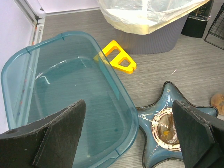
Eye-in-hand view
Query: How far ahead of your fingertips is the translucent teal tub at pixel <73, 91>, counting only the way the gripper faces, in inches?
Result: 7.4in.
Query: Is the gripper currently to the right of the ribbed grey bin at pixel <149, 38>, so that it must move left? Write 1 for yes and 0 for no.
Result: 0
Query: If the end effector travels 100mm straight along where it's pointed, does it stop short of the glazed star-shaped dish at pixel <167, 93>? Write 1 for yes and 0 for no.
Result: 1
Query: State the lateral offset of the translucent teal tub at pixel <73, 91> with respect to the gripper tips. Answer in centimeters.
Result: Left by 17.4cm.
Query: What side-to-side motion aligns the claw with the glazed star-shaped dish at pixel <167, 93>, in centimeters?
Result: Right by 9.2cm.
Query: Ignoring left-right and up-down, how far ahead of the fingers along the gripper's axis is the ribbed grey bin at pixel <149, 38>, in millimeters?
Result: 288mm.
